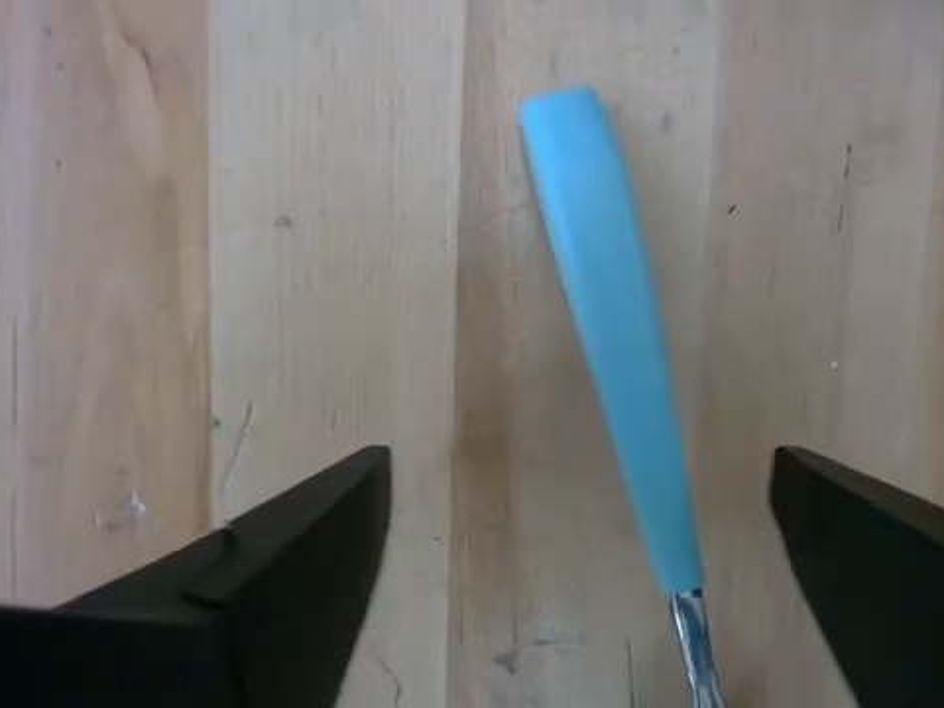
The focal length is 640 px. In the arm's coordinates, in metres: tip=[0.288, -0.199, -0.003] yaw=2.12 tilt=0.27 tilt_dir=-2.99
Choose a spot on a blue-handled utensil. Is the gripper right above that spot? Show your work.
Blue-handled utensil: pixel (620, 374)
Spot straight below the gripper: (577, 457)
Offset right in the image ≈ 0.005 m
Offset up in the image ≈ 0.017 m
Image right, in the arm's axes = (cos(yaw), sin(yaw)) = (cos(2.12), sin(2.12)) = (-0.522, 0.853)
Image up, in the arm's axes = (-sin(yaw), cos(yaw)) = (-0.853, -0.522)
Move = offset right * image right + offset up * image up = 0.005 * (-0.522, 0.853) + 0.017 * (-0.853, -0.522) = (-0.017, -0.005) m
New position = tip + move = (0.288, -0.199) + (-0.017, -0.005) = (0.271, -0.204) m
Distance to move = sqrt((-0.017)^2 + (-0.005)^2) = 0.018 m
Lined up (within 0.02 m)? 0.018 < 0.02, so yes
